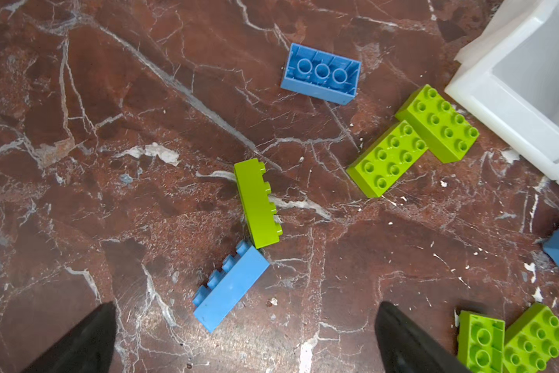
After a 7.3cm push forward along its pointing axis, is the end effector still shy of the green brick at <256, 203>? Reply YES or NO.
YES.
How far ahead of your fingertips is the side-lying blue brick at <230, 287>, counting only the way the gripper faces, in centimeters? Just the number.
7.8
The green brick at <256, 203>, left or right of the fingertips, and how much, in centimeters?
right by 1.2
